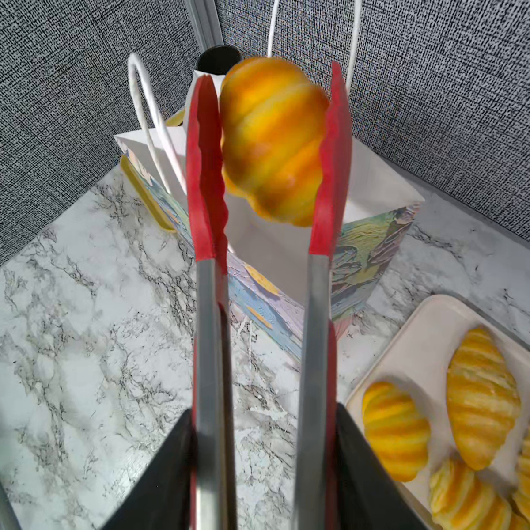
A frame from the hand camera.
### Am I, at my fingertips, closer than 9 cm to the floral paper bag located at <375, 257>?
no

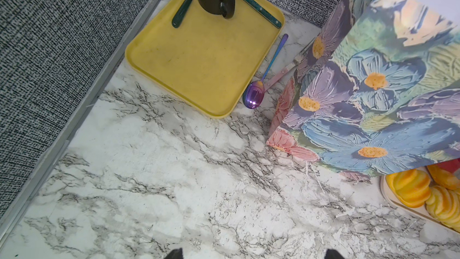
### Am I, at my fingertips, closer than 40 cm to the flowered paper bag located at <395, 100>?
yes

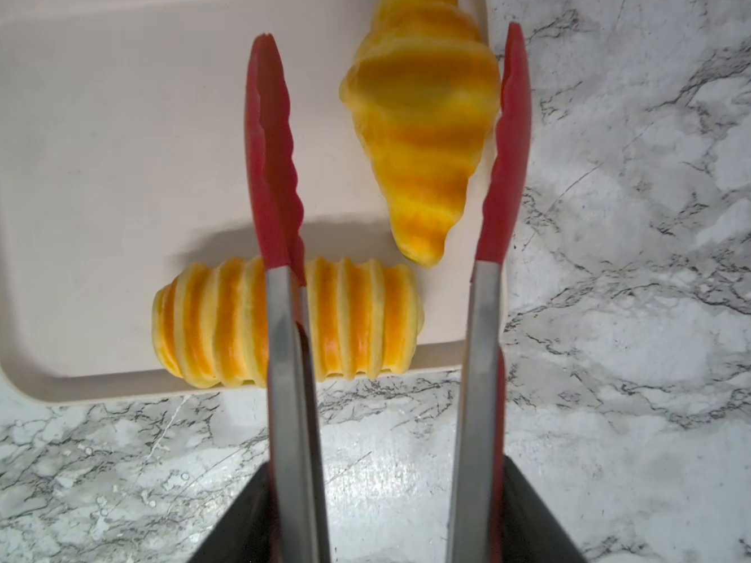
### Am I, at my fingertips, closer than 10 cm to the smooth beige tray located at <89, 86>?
no

